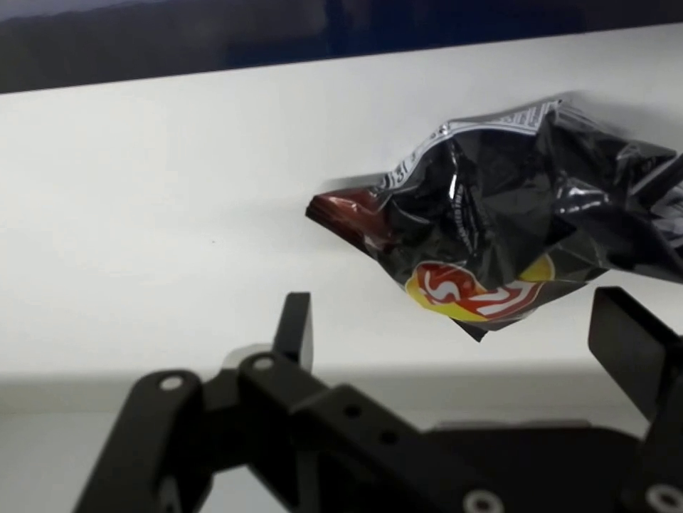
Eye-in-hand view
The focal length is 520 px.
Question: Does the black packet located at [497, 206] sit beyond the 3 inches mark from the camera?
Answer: yes

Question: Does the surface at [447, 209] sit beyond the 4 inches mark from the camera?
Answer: yes

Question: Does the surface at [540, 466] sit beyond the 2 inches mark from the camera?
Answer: yes

